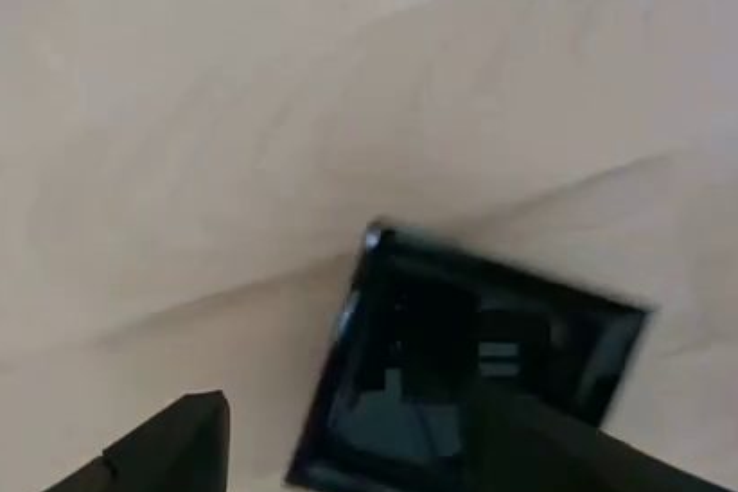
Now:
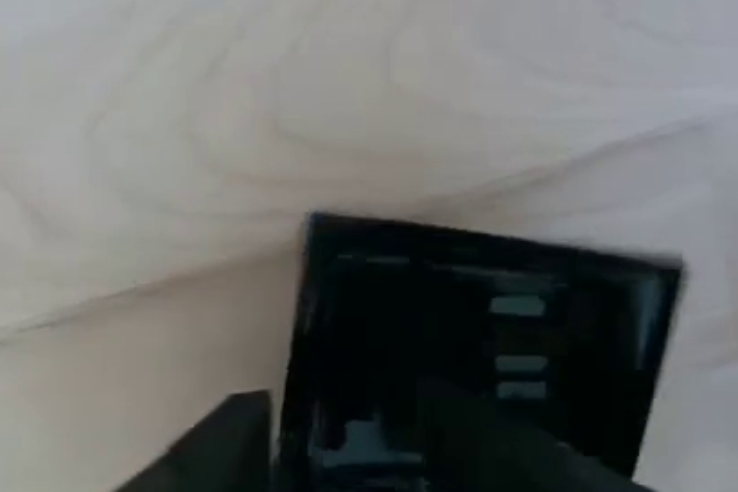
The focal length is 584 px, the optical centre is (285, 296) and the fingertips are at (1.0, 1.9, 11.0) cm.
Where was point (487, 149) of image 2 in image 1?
[499, 180]
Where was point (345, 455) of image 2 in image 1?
[358, 415]
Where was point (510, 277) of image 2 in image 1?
[509, 295]
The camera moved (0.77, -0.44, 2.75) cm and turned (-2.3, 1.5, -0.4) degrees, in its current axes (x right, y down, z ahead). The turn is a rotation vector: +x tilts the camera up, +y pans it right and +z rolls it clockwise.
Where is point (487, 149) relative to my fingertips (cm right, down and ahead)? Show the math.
Match in image 1: (499, 180)
Lens distortion: small
With the camera's turn undone = (499, 180) rotated by (2.3, -1.5, 0.4) degrees = (484, 158)
Parallax in y = 158 − 149 = 9 px, too small to triangulate
Depth ≈ 10.0 cm
Right of the camera = (x − centre x) × depth / focal length = (487 − 285) × 10.0 / 584 = 3.5 cm
Down from the camera = (y − centre y) × depth / focal length = (149 − 296) × 10.0 / 584 = -2.5 cm
From the fingertips = (right, down, depth) − fingertips = (3.5, -2.5, 10.0) − (1.0, 1.9, 11.0) = (2.5, -4.4, -1.0) cm
Between the fingers? no
